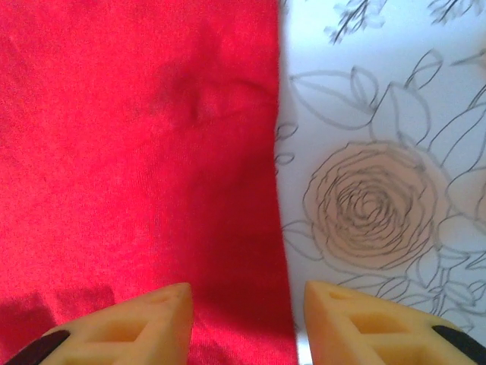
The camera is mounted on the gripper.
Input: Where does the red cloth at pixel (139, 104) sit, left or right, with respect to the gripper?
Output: Left
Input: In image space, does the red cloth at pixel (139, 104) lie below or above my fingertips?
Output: Above
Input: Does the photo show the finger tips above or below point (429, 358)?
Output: Above
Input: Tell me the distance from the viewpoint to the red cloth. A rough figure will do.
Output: 10 cm
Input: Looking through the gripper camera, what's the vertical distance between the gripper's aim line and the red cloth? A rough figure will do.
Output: 5 cm up
